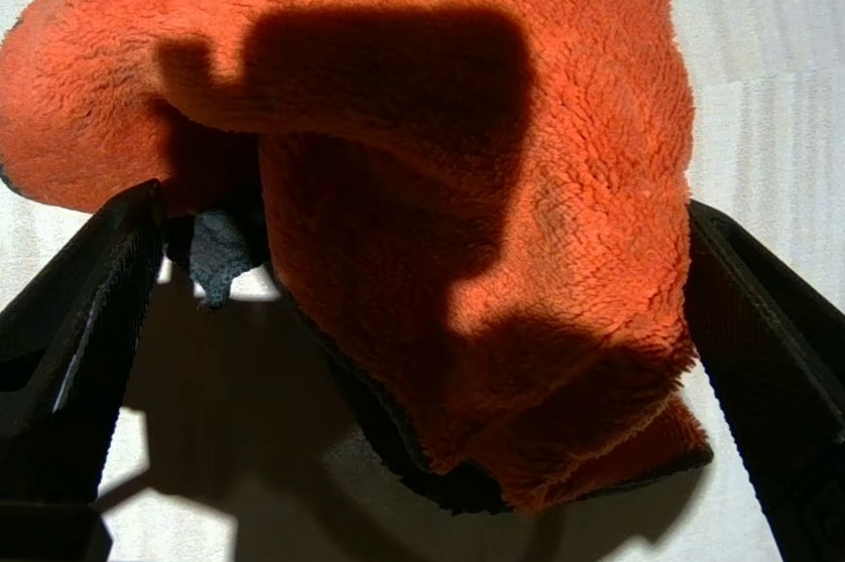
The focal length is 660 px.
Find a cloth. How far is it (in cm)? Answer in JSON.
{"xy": [415, 14], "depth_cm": 10.1}
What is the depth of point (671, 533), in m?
0.189
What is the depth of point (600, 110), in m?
0.101
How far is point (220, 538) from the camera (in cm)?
17.3
